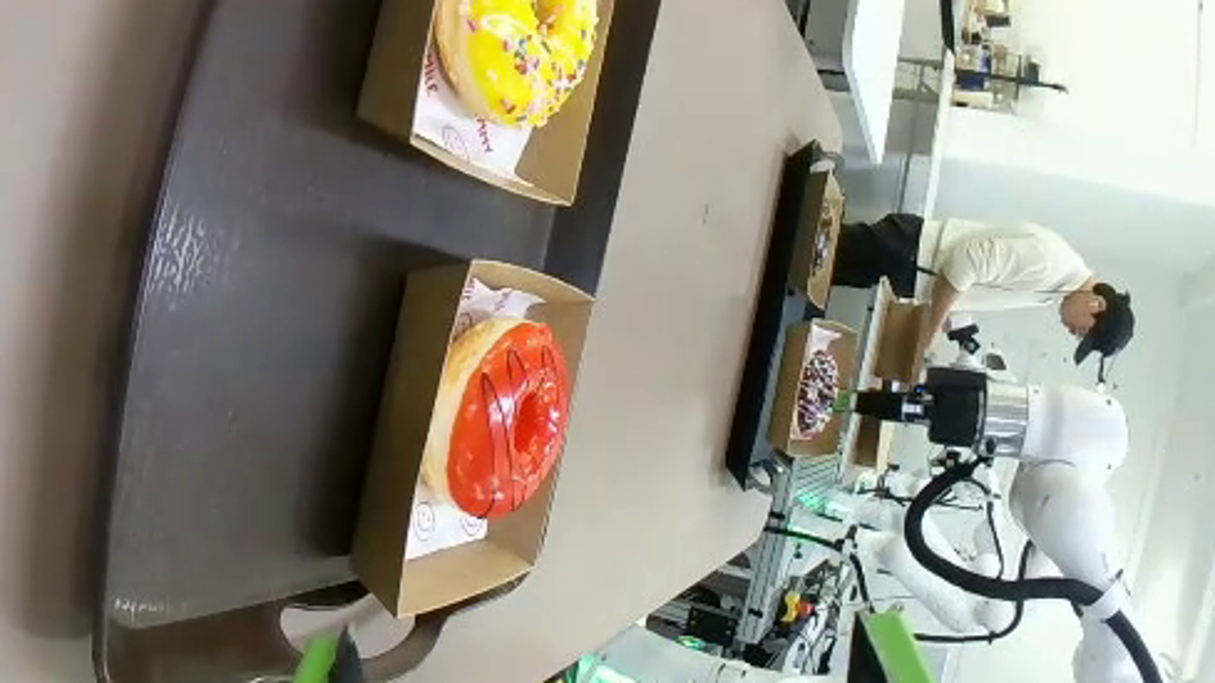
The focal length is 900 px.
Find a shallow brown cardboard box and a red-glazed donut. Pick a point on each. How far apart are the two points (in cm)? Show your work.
Shallow brown cardboard box: at (550, 170), depth ≈ 40.7 cm
Red-glazed donut: at (500, 418), depth ≈ 39.4 cm
Offset in the image plane ≈ 11.5 cm
Depth offset = 40.7 - 39.4 = 1.3 cm
Total distance = sqrt(offset in the image plane^2 + depth offset^2) = sqrt(11.5^2 + 1.3^2) = 11.6 cm
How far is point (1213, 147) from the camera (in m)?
3.538
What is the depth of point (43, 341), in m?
0.211
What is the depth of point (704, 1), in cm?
66.1
